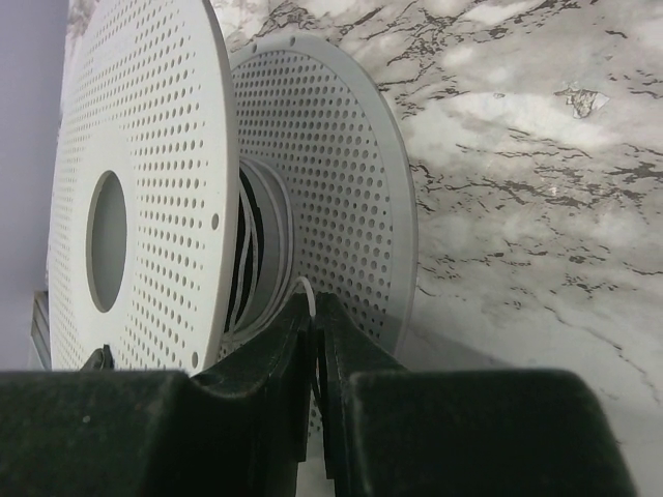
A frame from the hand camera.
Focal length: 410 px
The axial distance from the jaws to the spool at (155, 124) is 1 in.
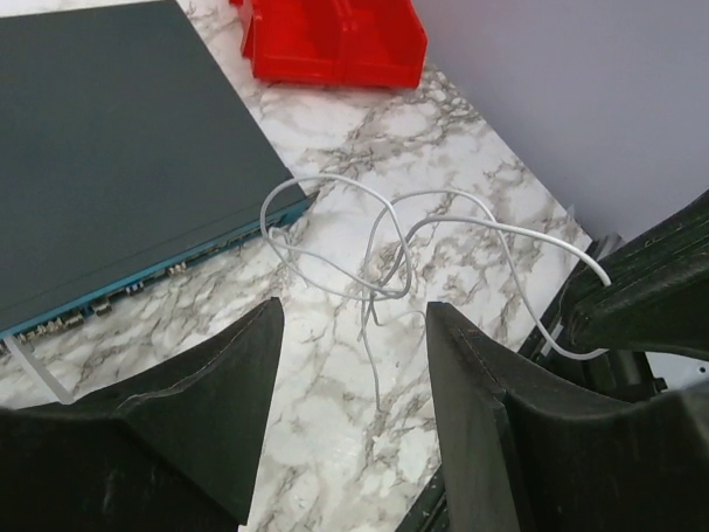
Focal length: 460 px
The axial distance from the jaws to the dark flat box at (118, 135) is 11 in.
